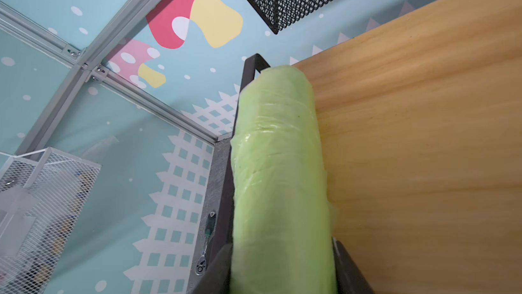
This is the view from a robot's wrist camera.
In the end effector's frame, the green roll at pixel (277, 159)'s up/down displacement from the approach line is 4 centimeters up.
